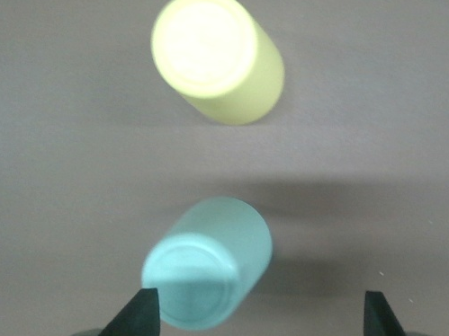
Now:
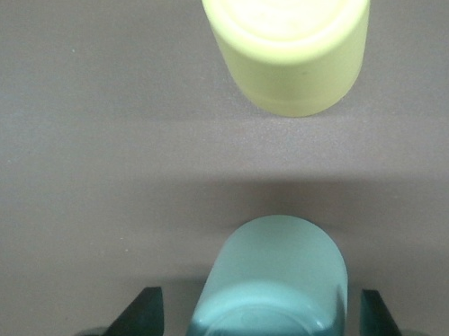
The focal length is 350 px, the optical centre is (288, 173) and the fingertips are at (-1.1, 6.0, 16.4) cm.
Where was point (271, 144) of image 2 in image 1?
[216, 144]
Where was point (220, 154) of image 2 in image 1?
[180, 152]
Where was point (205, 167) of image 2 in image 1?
[169, 161]
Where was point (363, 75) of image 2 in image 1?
[284, 96]
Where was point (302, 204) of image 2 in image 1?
[241, 189]
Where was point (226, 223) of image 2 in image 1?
[186, 203]
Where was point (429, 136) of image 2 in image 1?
[331, 140]
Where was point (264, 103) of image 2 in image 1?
[210, 116]
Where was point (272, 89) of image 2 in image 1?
[207, 110]
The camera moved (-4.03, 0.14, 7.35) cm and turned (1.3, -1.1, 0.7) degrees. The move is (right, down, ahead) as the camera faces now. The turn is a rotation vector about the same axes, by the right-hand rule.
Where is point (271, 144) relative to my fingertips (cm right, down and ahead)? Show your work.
In image 1: (216, 144)
Lens distortion: small
With the camera's turn undone = (216, 144) rotated by (-1.3, 1.1, -0.7) degrees = (223, 153)
Parallax in x = 223 − 271 = -48 px
Pixels from centre = 223 − 288 = -65 px
Depth = (focal length × move right − pixels from centre × move ahead) ÷ parallax = (350 × (-4.03) − (-65) × 7.35) ÷ (-48) = (-1410.5 − (-477.75)) ÷ (-48) = -932.75 ÷ (-48) = 19.4 cm
Right of the camera = (x − centre x) × depth ÷ focal length = (271 − 288) × 19.4 ÷ 350 = -0.9 cm
Down from the camera = (y − centre y) × depth ÷ focal length = (144 − 173) × 19.4 ÷ 350 = -1.6 cm
Offset = (right, down, depth) − fingertips = (-0.9, -1.6, 19.4) − (-1.1, 6.0, 16.4) = (0.2, -7.6, 3.0) cm
Would the fingertips close on that exact spot? no
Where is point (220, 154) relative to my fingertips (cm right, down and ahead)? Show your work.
In image 1: (180, 152)
Lens distortion: small
With the camera's turn undone = (180, 152) rotated by (-1.3, 1.1, -0.7) degrees = (187, 161)
Parallax in x = 187 − 220 = -33 px
Pixels from centre = 187 − 288 = -101 px
Depth = (focal length × move right − pixels from centre × move ahead) ÷ parallax = (350 × (-4.03) − (-101) × 7.35) ÷ (-33) = (-1410.5 − (-742.35)) ÷ (-33) = -668.15 ÷ (-33) = 20.2 cm
Right of the camera = (x − centre x) × depth ÷ focal length = (220 − 288) × 20.2 ÷ 350 = -3.9 cm
Down from the camera = (y − centre y) × depth ÷ focal length = (154 − 173) × 20.2 ÷ 350 = -1.1 cm
Offset = (right, down, depth) − fingertips = (-3.9, -1.1, 20.2) − (-1.1, 6.0, 16.4) = (-2.8, -7.1, 3.8) cm
Would the fingertips close on that exact spot? no
